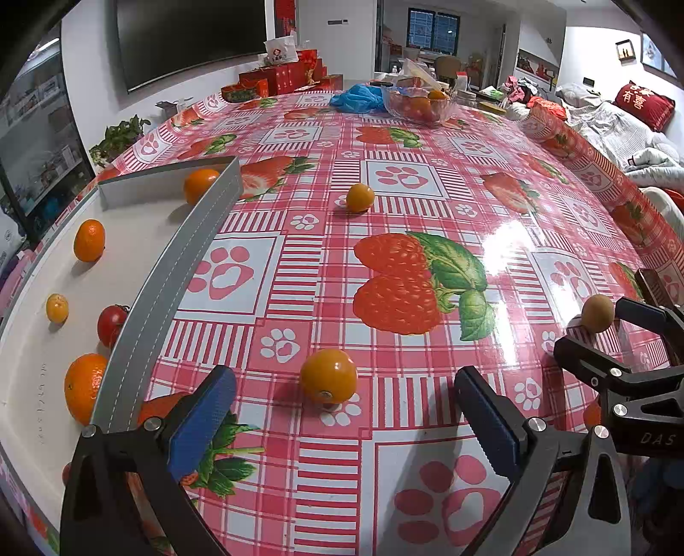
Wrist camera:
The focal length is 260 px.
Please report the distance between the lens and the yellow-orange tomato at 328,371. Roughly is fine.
10 centimetres
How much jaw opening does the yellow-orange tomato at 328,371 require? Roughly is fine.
2 centimetres
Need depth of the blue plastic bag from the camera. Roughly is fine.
37 centimetres
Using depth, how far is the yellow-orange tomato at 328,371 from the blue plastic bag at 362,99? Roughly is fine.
45 centimetres
